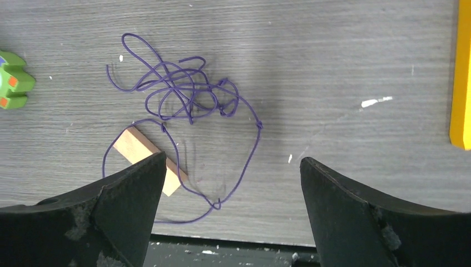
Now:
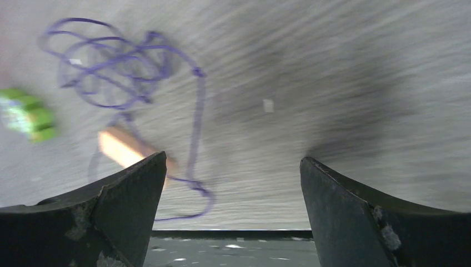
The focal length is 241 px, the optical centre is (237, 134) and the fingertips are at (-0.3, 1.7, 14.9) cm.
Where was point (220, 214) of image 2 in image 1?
[208, 224]
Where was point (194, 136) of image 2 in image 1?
[218, 160]
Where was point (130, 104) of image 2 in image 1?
[175, 118]
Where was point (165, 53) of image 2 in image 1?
[231, 97]
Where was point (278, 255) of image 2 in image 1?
[246, 261]
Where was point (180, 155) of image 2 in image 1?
[196, 171]
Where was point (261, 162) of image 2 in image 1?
[266, 192]
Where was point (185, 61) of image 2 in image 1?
[247, 110]
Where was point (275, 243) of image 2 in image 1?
[247, 251]
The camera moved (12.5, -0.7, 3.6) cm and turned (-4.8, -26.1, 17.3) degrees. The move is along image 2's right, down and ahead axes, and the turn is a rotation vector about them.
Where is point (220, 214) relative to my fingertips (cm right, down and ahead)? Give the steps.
Match in image 1: (208, 224)
Lens distortion: small
Corrected for the turn = (208, 224) rotated by (4.8, 26.1, -17.3) degrees = (346, 195)
Disparity in x = 346 - 220 = 126 px
Pixels from centre = 346 - 237 = 109 px
Depth = (focal length * move right - pixels from centre * move ahead) / disparity = (241 * 12.5 - 109 * 3.6) / 126 = (3012.5 - 392.4) / 126 = 2620.1 / 126 = 20.8 cm
Right of the camera = (x - centre x) * depth / focal length = (220 - 237) * 20.8 / 241 = -1.5 cm
Down from the camera = (y - centre y) * depth / focal length = (214 - 134) * 20.8 / 241 = 6.9 cm
From the fingertips = (right, down, depth) - fingertips = (-1.5, 6.9, 20.8) - (-0.3, 1.7, 14.9) = (-1.2, 5.2, 5.9) cm
If I closed now, would that point be between the fingertips? no
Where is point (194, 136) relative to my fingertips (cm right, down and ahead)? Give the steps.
Match in image 1: (218, 160)
Lens distortion: small
Corrected for the turn = (218, 160) rotated by (4.8, 26.1, -17.3) degrees = (337, 128)
Disparity in x = 337 - 194 = 143 px
Pixels from centre = 337 - 237 = 100 px
Depth = (focal length * move right - pixels from centre * move ahead) / disparity = (241 * 12.5 - 100 * 3.6) / 143 = (3012.5 - 360) / 143 = 2652.5 / 143 = 18.5 cm
Right of the camera = (x - centre x) * depth / focal length = (194 - 237) * 18.5 / 241 = -3.3 cm
Down from the camera = (y - centre y) * depth / focal length = (136 - 134) * 18.5 / 241 = 0.2 cm
From the fingertips = (right, down, depth) - fingertips = (-3.3, 0.2, 18.5) - (-0.3, 1.7, 14.9) = (-3.0, -1.5, 3.6) cm
If I closed now, would that point be between the fingertips? no
